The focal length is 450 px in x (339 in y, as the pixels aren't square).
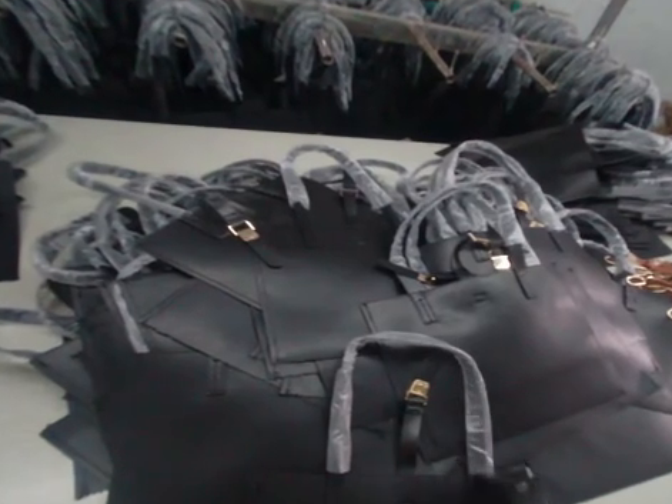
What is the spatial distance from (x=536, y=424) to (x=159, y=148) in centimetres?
110.4

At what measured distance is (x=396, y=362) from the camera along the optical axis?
0.571 metres

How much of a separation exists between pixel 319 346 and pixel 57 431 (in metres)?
0.297

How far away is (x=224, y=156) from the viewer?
4.194ft

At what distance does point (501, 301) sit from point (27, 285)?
0.634 m

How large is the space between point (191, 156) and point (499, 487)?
43.70 inches

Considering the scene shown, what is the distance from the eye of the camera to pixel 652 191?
2.926 feet

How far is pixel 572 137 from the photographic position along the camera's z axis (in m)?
0.937

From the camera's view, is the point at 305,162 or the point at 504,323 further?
the point at 305,162

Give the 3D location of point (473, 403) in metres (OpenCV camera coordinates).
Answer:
(0.170, 0.250, 0.514)

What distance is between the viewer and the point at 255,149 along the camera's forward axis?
4.601 feet

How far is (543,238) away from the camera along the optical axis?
688 mm

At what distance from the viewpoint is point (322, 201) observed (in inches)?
30.11

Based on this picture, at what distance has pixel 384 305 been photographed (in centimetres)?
60.9

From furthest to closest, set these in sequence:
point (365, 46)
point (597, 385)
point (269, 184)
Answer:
point (365, 46)
point (269, 184)
point (597, 385)

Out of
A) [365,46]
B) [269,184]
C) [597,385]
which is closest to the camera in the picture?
[597,385]

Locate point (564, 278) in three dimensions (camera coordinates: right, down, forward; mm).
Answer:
(353, 52, 645)

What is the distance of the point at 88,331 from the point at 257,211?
0.295 meters

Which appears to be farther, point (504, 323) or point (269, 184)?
point (269, 184)

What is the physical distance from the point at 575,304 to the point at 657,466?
1.017ft

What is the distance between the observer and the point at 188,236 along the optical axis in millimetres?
633

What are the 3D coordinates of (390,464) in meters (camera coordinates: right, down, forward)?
(0.061, 0.325, 0.479)

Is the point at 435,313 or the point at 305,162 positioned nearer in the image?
the point at 435,313
